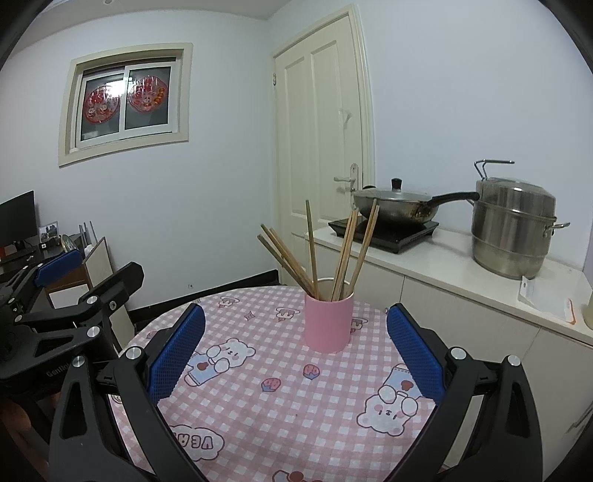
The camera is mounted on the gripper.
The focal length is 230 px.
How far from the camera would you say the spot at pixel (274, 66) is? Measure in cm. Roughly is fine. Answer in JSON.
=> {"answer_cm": 149}
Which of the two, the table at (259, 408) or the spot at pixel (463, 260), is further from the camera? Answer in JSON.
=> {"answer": "spot at pixel (463, 260)"}
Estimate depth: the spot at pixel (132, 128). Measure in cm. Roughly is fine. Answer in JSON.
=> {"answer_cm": 120}
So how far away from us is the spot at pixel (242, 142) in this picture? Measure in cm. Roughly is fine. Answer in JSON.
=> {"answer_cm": 164}
